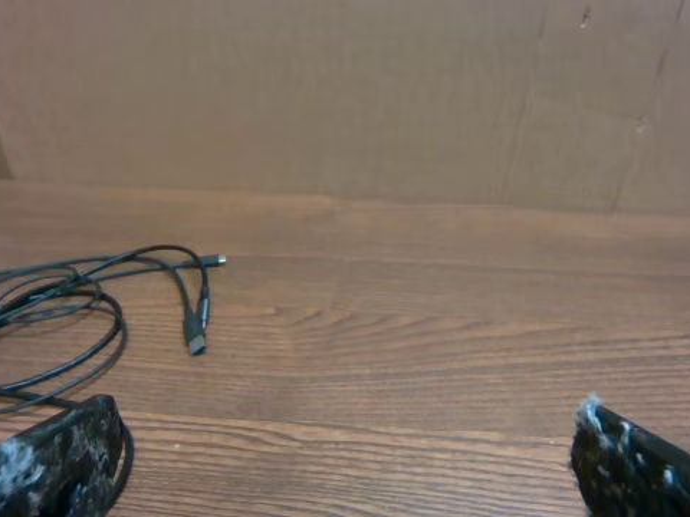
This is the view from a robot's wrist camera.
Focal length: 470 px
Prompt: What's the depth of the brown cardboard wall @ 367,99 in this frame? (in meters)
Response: 0.562m

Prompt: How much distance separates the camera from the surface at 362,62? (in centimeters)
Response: 54.2cm

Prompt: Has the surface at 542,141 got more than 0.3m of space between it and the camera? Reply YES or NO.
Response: YES

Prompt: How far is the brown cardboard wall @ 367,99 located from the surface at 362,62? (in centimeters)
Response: 4.2cm

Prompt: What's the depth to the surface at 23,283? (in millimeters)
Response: 430mm

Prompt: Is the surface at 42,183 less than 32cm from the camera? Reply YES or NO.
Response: NO

